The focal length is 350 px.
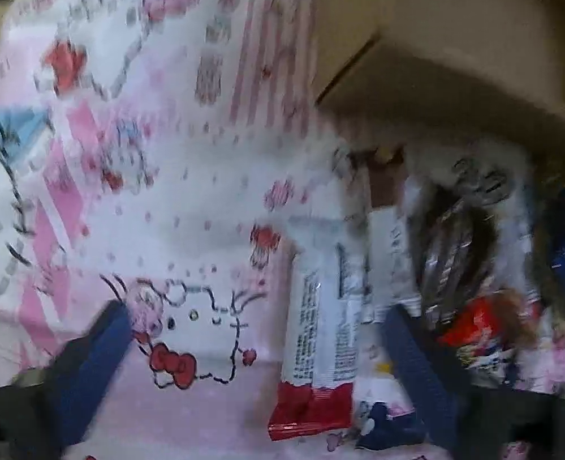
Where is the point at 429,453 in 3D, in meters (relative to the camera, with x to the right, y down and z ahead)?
(0.090, 0.133, 0.163)

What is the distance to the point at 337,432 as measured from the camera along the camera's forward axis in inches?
6.21

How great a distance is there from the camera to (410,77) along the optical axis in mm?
118

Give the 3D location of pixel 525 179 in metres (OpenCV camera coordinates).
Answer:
(0.180, -0.034, 0.209)

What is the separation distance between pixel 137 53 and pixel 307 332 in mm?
175

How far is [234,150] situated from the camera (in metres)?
0.174

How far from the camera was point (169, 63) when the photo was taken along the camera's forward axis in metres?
0.170

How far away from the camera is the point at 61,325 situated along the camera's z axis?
143 millimetres

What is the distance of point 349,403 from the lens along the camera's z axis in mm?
153

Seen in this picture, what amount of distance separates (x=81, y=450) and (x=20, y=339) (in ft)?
0.225

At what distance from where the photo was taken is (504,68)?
0.202m

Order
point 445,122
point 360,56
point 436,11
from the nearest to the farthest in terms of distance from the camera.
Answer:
point 360,56, point 445,122, point 436,11

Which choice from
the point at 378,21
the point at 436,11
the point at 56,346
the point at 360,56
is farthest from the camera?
the point at 436,11

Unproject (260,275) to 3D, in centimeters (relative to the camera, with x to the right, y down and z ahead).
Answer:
(-1.1, 2.2, 16.8)

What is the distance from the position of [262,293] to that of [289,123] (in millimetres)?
90

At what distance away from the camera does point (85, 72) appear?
16.3cm

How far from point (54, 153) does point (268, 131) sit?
118 mm

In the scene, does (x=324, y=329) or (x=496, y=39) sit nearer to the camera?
(x=324, y=329)

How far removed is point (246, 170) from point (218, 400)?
11.6 cm

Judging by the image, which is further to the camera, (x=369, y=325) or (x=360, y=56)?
(x=369, y=325)

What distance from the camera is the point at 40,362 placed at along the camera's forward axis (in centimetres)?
13.8

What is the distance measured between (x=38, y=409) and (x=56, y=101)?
0.568ft

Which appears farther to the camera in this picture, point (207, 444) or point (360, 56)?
point (207, 444)
